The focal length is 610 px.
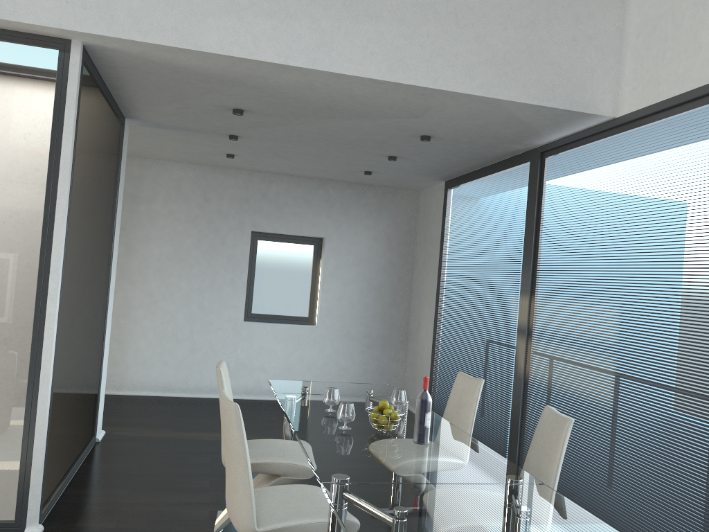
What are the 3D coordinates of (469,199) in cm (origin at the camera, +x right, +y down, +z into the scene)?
(117, -67, 625)

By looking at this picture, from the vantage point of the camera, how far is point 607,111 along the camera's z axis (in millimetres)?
3972

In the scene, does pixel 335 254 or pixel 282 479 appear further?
pixel 335 254

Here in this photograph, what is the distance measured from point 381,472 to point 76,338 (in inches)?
96.0

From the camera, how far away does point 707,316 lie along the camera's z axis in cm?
316

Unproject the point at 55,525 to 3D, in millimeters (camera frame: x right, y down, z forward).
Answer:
(-1678, 1456, 3448)

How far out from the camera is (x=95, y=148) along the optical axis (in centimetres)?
404

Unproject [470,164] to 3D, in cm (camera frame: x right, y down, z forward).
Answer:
(111, -97, 587)

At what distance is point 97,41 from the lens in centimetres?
337

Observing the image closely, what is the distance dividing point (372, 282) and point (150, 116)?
11.6 ft

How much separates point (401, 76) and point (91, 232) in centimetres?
231

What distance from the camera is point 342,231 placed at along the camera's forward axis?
24.8 feet

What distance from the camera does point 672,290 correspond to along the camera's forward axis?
3.41 metres

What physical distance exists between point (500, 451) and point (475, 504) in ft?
10.0

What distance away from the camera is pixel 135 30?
331 centimetres

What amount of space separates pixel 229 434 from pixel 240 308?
4.74 m

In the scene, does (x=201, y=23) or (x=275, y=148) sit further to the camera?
(x=275, y=148)

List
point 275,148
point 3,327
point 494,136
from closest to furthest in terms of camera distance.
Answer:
1. point 3,327
2. point 494,136
3. point 275,148

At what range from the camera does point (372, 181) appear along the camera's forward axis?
24.2 feet

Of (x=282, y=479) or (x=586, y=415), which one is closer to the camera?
(x=282, y=479)

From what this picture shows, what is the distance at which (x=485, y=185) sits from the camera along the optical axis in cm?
588

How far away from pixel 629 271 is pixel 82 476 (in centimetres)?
387

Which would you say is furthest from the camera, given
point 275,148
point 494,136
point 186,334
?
point 186,334
